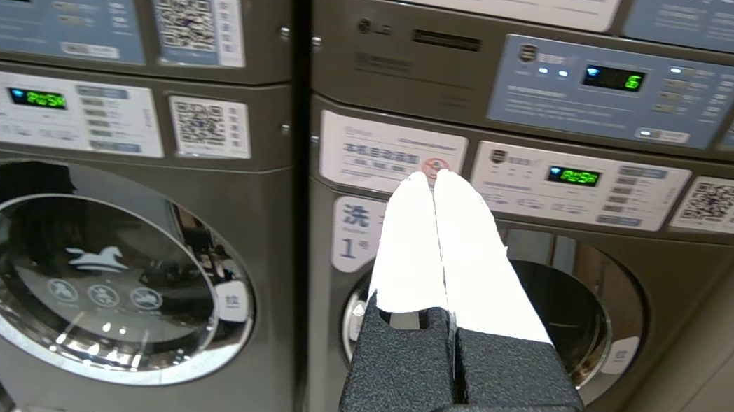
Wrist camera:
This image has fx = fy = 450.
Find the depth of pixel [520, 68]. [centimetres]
Estimated at 51.2 centimetres.
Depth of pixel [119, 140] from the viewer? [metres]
Pixel [119, 140] sits about 0.649 metres away.
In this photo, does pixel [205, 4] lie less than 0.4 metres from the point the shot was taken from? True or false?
false
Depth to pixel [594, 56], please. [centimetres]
Somewhere near 49.3 centimetres.
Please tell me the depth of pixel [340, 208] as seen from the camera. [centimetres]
About 67.6 centimetres from the camera.
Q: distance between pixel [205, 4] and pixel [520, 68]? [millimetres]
I'd say 372 millimetres.
